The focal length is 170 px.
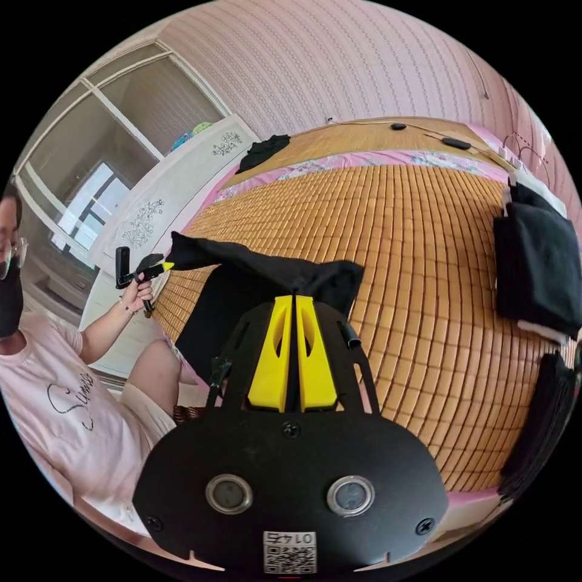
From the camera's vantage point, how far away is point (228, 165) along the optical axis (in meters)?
1.10

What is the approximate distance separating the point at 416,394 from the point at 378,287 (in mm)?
170

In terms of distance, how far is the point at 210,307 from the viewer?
42.0 centimetres

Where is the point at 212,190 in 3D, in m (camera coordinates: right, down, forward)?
(-0.594, -0.802, 1.059)

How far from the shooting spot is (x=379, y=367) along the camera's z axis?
0.667ft

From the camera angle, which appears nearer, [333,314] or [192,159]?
[333,314]

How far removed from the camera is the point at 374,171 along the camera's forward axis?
0.40 metres

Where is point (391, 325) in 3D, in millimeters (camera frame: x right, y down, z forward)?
(146, 42, 221)

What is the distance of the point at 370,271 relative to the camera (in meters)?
0.27

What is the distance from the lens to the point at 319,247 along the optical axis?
0.36m

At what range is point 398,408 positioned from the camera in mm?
166

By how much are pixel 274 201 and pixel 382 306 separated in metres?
0.52

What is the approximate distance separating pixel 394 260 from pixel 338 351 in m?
0.26

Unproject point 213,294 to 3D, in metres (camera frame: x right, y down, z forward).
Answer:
(-0.214, -0.007, 0.438)

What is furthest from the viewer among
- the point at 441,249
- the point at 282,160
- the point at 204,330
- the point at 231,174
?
the point at 231,174

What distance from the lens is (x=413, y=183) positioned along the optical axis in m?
0.32

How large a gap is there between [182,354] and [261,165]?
1.15 meters

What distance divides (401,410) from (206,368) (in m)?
0.38

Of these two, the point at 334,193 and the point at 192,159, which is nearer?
the point at 334,193

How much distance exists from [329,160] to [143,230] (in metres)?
1.14

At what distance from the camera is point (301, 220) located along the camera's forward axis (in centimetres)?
43.1

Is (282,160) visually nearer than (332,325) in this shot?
No

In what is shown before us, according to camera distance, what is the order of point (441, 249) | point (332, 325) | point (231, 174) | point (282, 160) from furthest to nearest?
point (231, 174) → point (282, 160) → point (441, 249) → point (332, 325)
